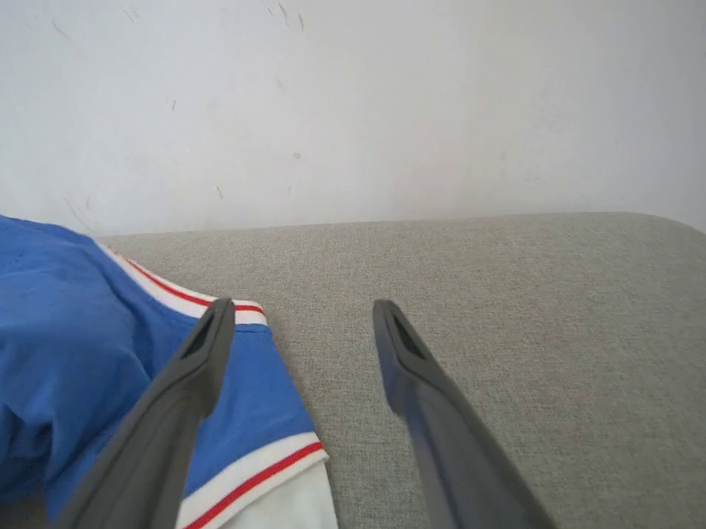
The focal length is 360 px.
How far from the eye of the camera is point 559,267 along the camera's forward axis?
12.53 inches

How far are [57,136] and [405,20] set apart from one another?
48.5 cm

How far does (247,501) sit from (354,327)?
128 millimetres

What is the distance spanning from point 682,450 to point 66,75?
2.175 feet

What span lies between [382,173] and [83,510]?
47.7 centimetres

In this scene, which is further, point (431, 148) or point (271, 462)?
point (431, 148)

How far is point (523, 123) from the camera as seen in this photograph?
0.45m

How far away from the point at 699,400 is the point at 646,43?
36.8 cm

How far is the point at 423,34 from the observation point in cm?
39.5

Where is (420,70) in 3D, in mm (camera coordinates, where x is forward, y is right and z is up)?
(417, 74, 217)

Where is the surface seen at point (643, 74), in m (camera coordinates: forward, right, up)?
(0.415, 0.310, 0.203)

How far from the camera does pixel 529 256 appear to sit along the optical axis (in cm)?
33.1

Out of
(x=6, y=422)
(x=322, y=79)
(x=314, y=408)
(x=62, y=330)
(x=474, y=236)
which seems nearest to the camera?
(x=6, y=422)

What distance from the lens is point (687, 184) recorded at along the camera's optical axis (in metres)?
0.49

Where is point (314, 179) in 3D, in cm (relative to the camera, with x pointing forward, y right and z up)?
(49.9, -5.4, 11.7)

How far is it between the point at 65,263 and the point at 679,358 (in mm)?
384

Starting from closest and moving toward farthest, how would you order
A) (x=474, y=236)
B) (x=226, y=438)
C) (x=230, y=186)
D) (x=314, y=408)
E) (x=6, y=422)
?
(x=6, y=422) → (x=226, y=438) → (x=314, y=408) → (x=474, y=236) → (x=230, y=186)

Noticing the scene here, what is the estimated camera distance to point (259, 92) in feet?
1.41

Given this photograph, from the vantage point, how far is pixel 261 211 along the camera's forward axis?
1.744 ft

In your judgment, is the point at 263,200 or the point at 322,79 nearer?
the point at 322,79

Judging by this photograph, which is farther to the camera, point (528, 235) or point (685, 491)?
point (528, 235)

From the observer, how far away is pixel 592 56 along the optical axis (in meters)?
0.41

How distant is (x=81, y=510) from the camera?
0.162ft
